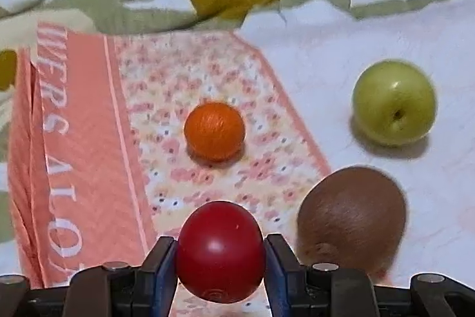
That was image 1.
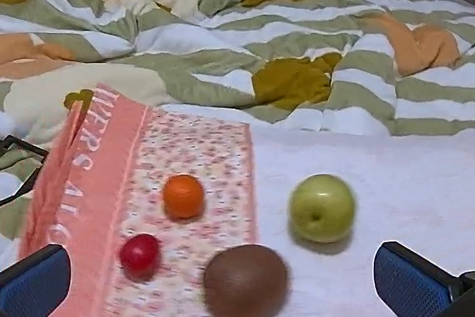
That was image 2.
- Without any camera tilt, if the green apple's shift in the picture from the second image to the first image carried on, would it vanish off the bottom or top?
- Top.
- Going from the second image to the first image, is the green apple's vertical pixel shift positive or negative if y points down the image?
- Negative.
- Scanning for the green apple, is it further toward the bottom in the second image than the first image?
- Yes.
